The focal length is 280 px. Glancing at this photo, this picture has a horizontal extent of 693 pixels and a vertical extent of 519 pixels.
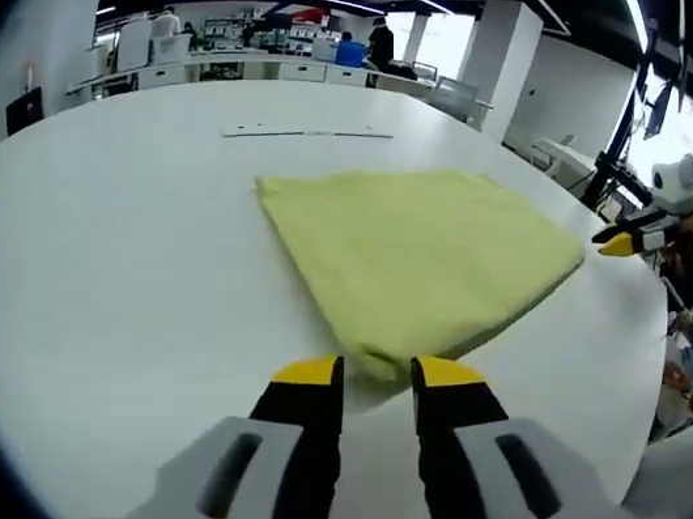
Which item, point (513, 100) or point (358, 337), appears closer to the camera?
point (358, 337)

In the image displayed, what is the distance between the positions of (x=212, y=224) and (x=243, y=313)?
0.298 ft

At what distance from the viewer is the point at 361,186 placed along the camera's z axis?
282mm

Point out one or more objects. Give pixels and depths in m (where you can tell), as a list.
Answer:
- yellow garment [421, 256]: 0.210 m
- white desk [100, 263]

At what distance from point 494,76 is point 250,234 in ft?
14.986

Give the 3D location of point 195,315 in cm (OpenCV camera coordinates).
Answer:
(-8.9, 3.4, 14.3)

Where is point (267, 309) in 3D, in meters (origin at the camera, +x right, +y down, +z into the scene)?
(-0.047, 0.030, 0.158)

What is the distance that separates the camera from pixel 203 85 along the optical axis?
0.630 metres

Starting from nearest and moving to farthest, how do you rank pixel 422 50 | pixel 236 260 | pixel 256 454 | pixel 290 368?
pixel 256 454
pixel 290 368
pixel 236 260
pixel 422 50

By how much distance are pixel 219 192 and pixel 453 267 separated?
0.219m

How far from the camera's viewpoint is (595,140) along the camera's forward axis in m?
2.762

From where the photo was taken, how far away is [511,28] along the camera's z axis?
2443 millimetres

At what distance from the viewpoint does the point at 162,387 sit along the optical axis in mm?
107

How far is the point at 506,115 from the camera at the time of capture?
3.552 m

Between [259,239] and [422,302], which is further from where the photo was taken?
[259,239]

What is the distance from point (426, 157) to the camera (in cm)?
41.0

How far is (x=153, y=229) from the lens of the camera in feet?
0.607

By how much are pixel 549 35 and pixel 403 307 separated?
6.009 meters
